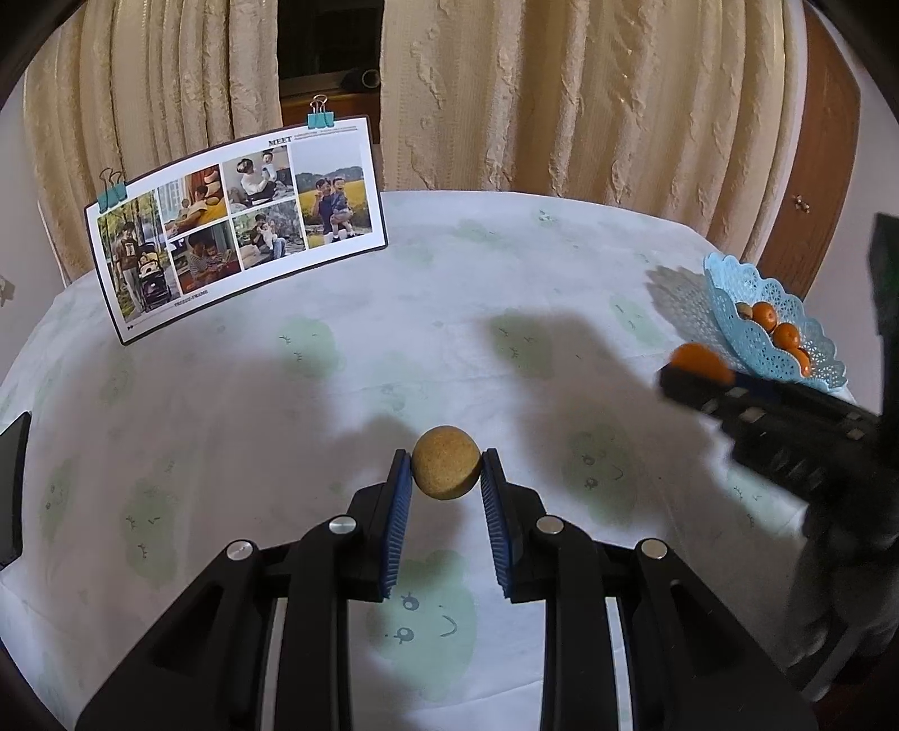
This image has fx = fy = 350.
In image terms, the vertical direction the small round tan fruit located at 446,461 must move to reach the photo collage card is up.
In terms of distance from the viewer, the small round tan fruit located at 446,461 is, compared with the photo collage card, closer.
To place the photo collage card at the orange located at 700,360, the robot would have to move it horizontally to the right in the image.
